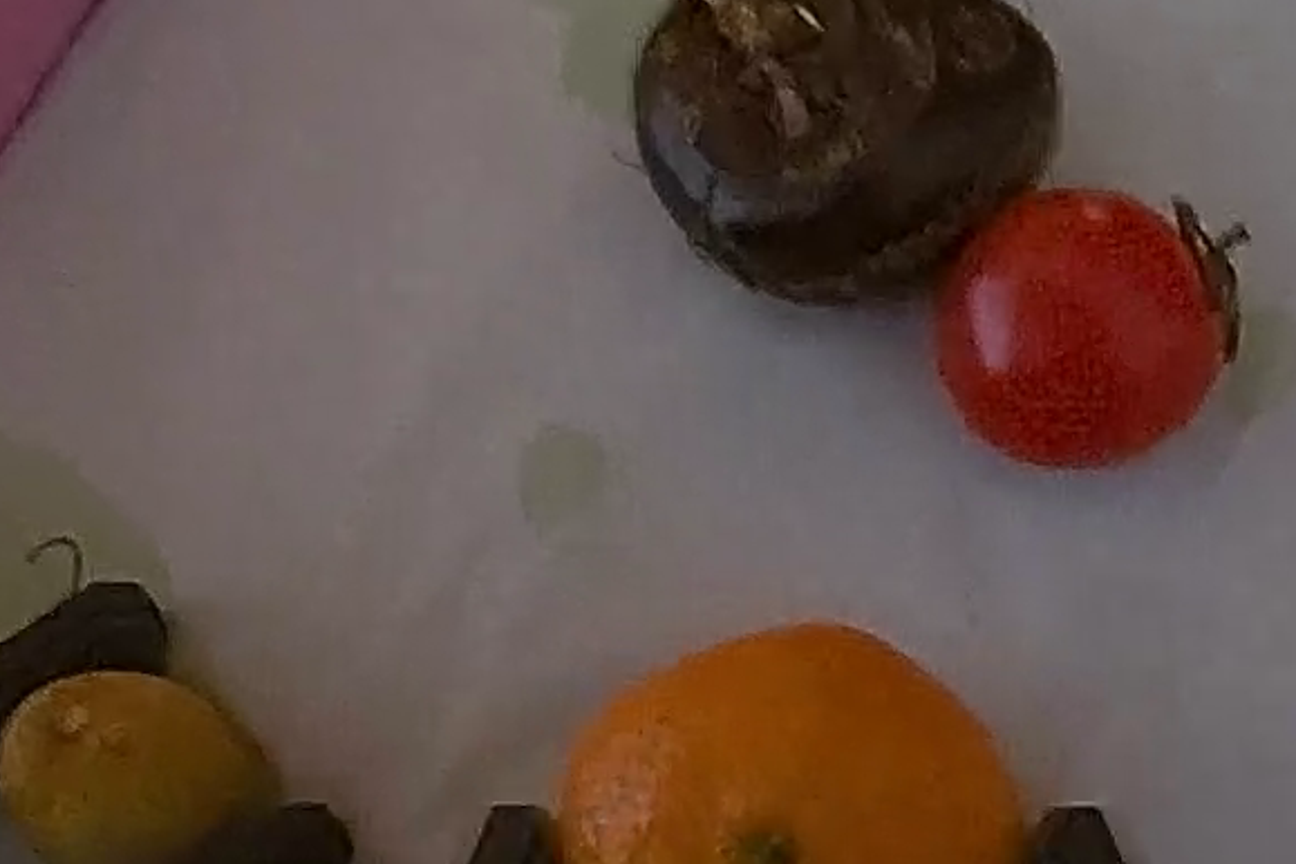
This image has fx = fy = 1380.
If the wrist camera rolled 180 degrees about its lens axis, on which side of the dark brown fruit at (x=847, y=106) would the red tomato at (x=1082, y=330) appear, right or left? Left
If I want a cropped picture showing the red tomato at (x=1082, y=330) without the dark brown fruit at (x=847, y=106), should I cut from the left or right side? Left
